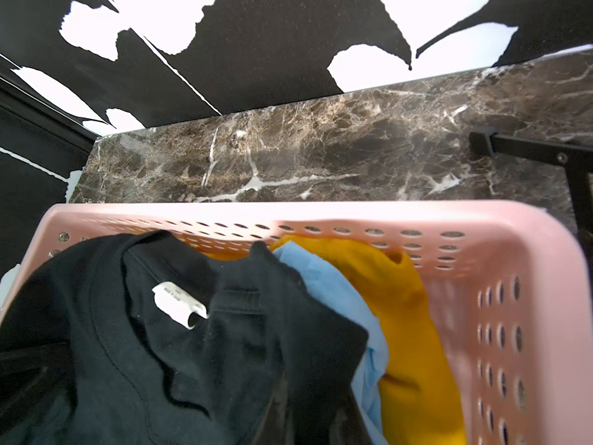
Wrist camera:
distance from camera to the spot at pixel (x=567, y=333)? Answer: 6.3 centimetres
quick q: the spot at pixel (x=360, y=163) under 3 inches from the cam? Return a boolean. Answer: false
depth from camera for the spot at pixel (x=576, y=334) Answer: 6.2 centimetres
